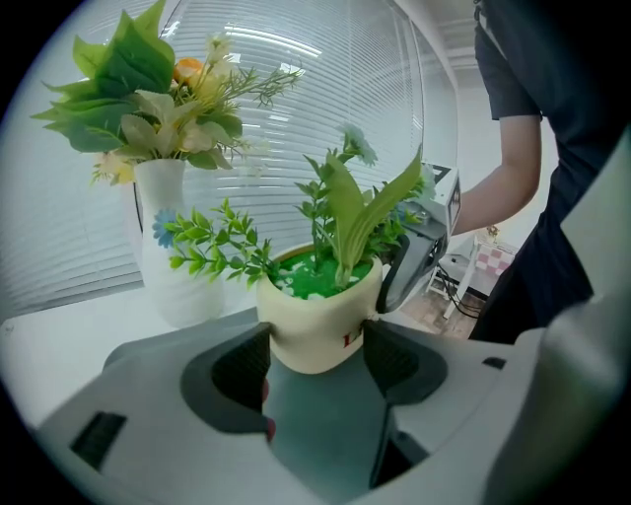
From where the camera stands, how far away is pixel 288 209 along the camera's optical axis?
1.136 feet

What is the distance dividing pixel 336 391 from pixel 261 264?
0.127 metres

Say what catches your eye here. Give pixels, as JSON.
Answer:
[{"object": "small cream pot", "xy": [313, 322]}, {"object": "tall white vase", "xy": [164, 256]}]

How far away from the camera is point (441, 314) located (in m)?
1.045

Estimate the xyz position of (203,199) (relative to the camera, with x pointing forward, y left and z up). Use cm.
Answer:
(24.2, 22.3, 10.6)

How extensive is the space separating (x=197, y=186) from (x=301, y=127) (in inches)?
10.26

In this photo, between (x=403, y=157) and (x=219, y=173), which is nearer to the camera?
(x=219, y=173)

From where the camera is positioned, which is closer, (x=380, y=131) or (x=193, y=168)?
(x=193, y=168)

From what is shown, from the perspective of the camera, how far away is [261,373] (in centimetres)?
6.7

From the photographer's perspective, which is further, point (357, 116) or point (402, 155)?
point (402, 155)

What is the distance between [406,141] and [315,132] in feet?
1.528

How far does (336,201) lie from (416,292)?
66.24 inches

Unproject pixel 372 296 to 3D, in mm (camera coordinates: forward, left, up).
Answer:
(97, -38, -30)

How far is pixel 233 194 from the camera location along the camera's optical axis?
0.271 meters

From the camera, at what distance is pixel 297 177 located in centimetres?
32.8

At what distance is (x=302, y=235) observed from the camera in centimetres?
38.9

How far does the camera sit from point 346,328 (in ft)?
0.295

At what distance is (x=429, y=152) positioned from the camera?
60.3 centimetres
